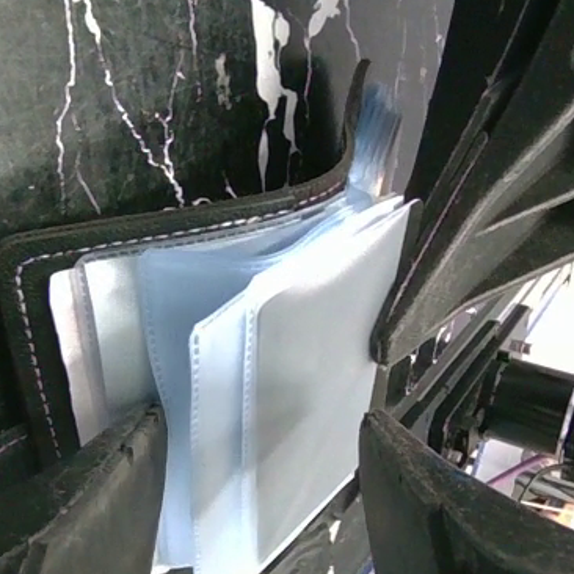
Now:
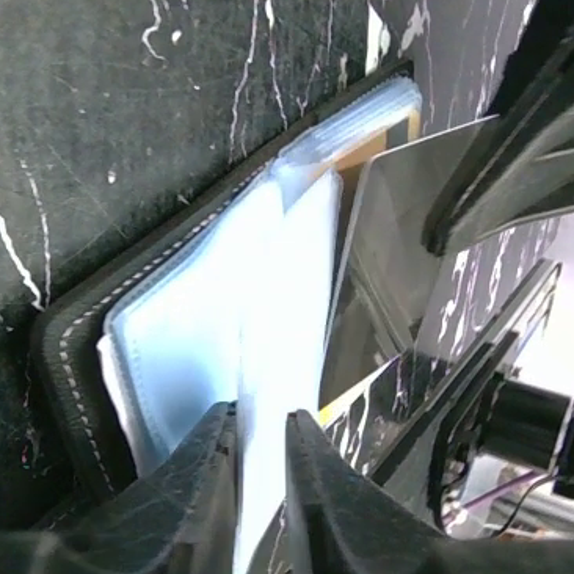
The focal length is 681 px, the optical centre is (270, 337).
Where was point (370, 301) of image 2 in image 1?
hidden
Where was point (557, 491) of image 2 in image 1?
[566, 477]
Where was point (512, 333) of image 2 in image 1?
[521, 307]
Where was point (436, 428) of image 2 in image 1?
[430, 418]
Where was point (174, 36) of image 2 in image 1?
out of view
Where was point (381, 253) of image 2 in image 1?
hidden
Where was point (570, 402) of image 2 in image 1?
out of view
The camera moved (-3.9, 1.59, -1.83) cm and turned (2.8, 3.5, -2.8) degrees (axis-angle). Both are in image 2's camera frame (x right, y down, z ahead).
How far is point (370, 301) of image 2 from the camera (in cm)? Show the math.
Match in image 1: hidden, so can't triangulate
Depth by eye ≈ 20.8 cm
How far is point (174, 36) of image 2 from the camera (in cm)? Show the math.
Match in image 1: out of view, so can't triangulate
Depth by eye ≈ 12.4 cm
